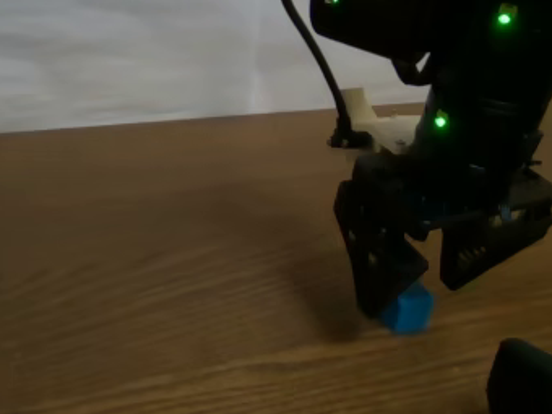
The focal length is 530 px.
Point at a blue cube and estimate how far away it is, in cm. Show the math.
Location: (406, 315)
Opposite edges: (393, 331), (430, 294)
Size in pixels = √((430 - 393)² + (331 - 294)²) = 52 px
Real size ≈ 3.5 cm
Distance from the camera = focal length × real size / size in pixels = 530 × 3.5 / 52 = 35.7 cm
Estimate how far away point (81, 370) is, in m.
0.32
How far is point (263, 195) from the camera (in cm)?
51.3
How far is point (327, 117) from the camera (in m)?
0.70
